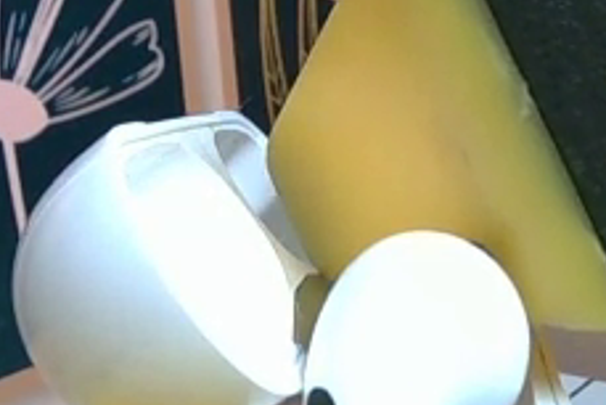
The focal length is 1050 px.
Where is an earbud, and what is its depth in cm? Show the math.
Position in the image: (416, 369)
Opposite edges: (310, 345), (530, 345)
Size in pixels = 530 - 310 = 220 px
True size: about 1.5 cm
Distance from the camera = focal length * true size / size in pixels = 1050 * 1.5 / 220 = 7.2 cm
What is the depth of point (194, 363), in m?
0.067
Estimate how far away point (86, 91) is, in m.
0.570
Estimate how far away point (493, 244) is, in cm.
8.0
